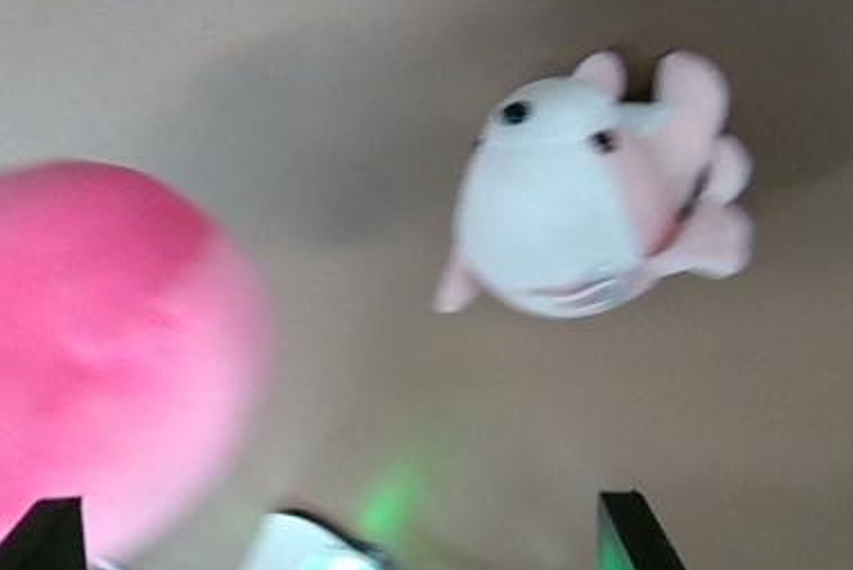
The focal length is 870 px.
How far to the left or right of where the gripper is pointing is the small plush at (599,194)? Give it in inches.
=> right 3.9 in
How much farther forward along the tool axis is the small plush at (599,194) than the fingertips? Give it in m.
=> around 0.218 m
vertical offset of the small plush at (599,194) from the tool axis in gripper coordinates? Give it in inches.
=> up 1.3 in
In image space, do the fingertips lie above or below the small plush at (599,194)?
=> below
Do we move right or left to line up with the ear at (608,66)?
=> right
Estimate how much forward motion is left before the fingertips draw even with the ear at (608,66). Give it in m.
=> around 0.333 m
